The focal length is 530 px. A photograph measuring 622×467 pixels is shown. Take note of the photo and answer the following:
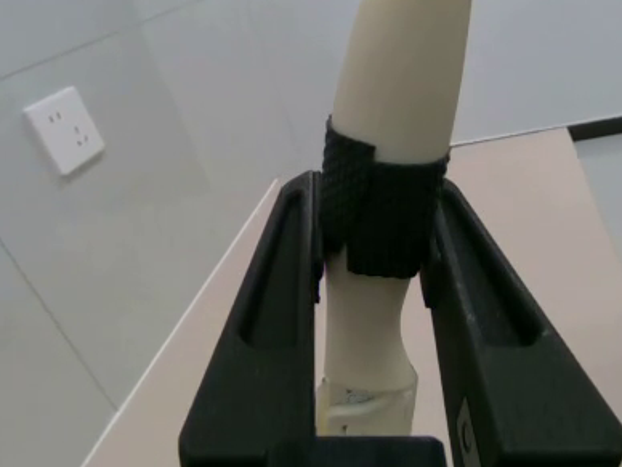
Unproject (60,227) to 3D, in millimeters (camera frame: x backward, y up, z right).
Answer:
(-632, 8, -297)

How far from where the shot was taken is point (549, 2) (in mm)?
1979

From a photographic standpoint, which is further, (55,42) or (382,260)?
(55,42)

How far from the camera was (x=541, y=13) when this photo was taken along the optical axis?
6.574 ft

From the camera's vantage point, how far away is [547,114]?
2.22m

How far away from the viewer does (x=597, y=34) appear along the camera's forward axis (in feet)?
6.71

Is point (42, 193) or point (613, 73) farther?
point (613, 73)

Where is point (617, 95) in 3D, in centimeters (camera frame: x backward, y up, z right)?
(-217.5, 59.3, 132.0)

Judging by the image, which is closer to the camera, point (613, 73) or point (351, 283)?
point (351, 283)

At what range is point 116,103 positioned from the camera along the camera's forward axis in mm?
726

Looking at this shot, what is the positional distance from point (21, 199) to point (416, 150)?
58.5 centimetres

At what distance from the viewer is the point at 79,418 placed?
0.62m

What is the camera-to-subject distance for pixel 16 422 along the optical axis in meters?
0.55

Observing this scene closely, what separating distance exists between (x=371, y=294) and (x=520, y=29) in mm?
2249

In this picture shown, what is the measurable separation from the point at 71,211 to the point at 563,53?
2.08 metres

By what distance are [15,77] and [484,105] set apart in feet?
6.48

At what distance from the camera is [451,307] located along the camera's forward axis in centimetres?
9.1
